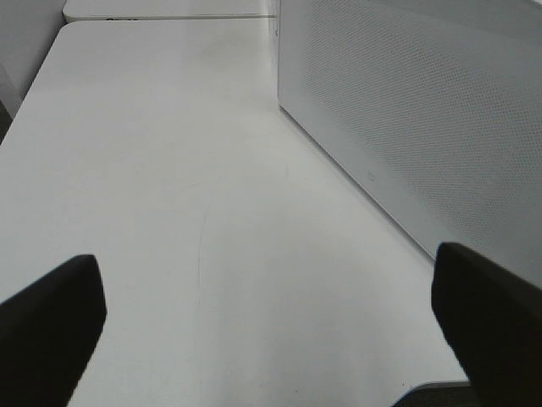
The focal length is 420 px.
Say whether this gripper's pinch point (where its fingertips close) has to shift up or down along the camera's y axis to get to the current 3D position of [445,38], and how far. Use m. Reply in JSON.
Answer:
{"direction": "up", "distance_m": 0.132}

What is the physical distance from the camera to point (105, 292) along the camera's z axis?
387mm

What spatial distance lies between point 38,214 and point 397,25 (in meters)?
0.395

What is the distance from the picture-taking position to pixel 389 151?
0.392m

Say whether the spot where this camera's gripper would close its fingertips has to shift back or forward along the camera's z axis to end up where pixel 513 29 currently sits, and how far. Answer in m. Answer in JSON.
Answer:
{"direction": "forward", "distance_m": 0.125}

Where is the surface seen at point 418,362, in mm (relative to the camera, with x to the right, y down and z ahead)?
(122, 145, 346)

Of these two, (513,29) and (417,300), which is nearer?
(513,29)

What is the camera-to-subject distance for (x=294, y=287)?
0.389m

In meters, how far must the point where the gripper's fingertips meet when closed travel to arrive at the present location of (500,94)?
0.229

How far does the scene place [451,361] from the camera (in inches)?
13.62

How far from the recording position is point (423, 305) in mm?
377

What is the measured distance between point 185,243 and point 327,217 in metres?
0.149

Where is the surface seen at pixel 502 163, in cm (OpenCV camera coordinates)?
(16.0, -1.5, 29.0)

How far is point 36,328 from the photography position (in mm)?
90

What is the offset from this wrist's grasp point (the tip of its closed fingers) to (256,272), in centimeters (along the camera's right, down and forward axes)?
(-1.3, 5.2, 27.8)

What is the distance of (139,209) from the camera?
0.449 meters

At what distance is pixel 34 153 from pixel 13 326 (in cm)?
48.6

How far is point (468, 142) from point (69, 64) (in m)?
0.563

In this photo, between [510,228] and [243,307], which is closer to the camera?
[510,228]

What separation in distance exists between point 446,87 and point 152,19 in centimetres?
55.6

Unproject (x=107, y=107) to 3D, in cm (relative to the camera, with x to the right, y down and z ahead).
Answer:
(-21.5, -10.3, 56.0)

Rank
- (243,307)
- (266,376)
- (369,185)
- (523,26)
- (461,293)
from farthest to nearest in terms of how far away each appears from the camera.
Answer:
(369,185) → (243,307) → (266,376) → (523,26) → (461,293)

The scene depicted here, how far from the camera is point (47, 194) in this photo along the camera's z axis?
464 millimetres

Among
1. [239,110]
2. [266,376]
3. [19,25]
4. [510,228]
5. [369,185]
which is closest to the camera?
[510,228]

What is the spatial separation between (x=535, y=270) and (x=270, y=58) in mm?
455

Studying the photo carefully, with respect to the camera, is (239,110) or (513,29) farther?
(239,110)

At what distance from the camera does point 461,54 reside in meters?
0.283
